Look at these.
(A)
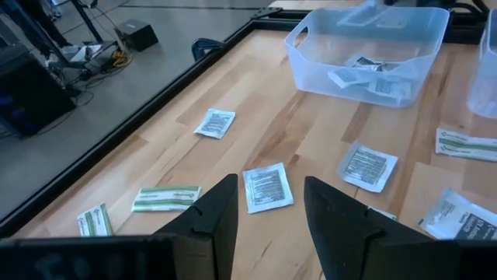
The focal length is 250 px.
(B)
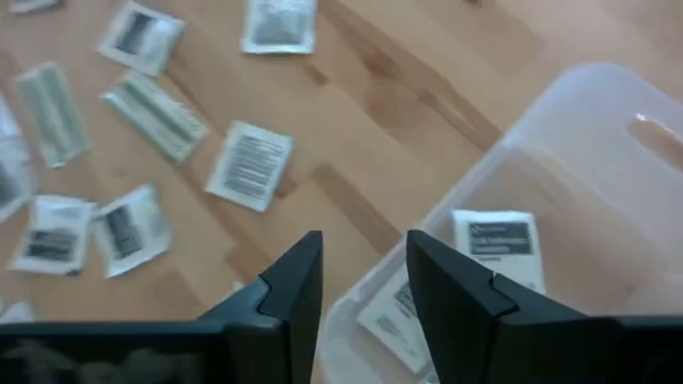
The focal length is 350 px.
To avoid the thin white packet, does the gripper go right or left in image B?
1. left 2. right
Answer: 2
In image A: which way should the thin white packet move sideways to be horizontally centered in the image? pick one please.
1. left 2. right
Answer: 1
